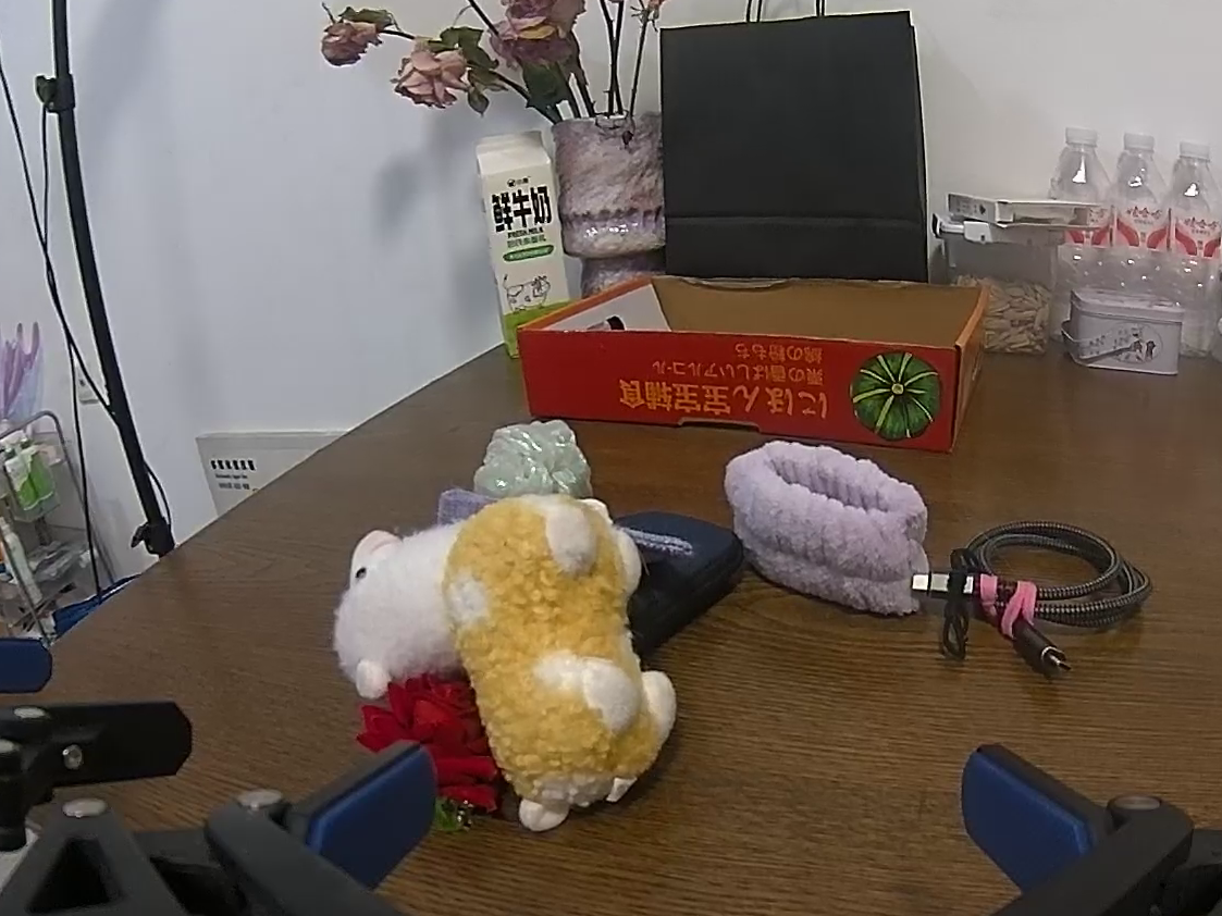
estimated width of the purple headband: 2.6 inches.
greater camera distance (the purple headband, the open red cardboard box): The open red cardboard box.
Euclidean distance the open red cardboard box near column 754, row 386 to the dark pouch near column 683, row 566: 8.7 inches.
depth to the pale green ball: 16.7 inches.
